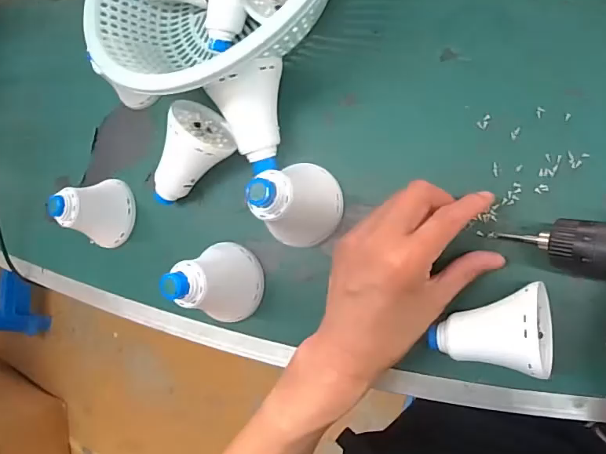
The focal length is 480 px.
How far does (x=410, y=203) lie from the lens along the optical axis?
0.965 ft

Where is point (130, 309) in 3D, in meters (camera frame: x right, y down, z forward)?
(-0.166, 0.075, 0.432)

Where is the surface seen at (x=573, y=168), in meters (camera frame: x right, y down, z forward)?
(0.194, -0.044, 0.309)

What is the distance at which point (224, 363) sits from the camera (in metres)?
1.308

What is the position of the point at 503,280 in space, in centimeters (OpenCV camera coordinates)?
(14.3, 4.0, 32.5)

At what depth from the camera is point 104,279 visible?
461 millimetres

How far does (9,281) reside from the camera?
133.7 cm

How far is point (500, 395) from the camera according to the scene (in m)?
0.320

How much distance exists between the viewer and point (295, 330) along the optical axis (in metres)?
0.379

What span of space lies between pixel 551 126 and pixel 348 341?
21.5 centimetres

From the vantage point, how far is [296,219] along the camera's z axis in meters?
0.374

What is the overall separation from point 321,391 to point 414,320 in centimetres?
7.7

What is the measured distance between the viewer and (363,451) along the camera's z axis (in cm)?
43.0

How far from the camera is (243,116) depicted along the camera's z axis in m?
0.363
